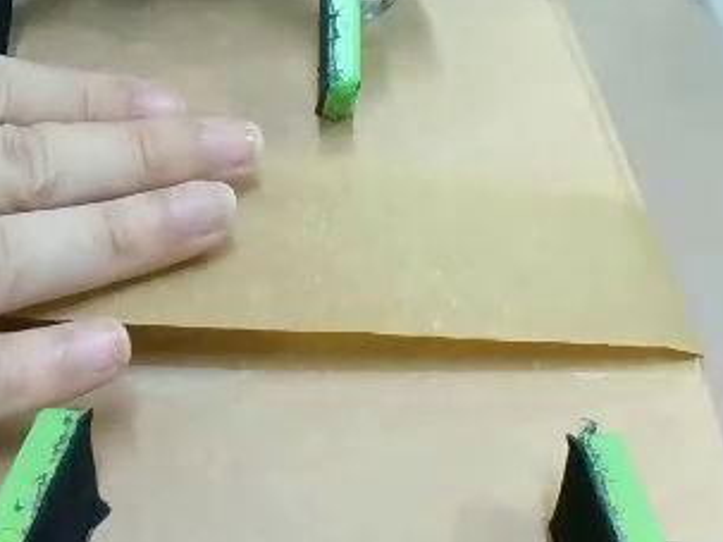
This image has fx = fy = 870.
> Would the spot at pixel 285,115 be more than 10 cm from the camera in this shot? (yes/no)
Yes.
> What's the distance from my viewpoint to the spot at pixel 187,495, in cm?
I'd say 15.4 cm.
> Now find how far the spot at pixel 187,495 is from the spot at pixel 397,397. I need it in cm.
4.6 cm
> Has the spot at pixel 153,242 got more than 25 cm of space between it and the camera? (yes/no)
No.
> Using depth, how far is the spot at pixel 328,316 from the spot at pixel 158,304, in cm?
3.4 cm or so.
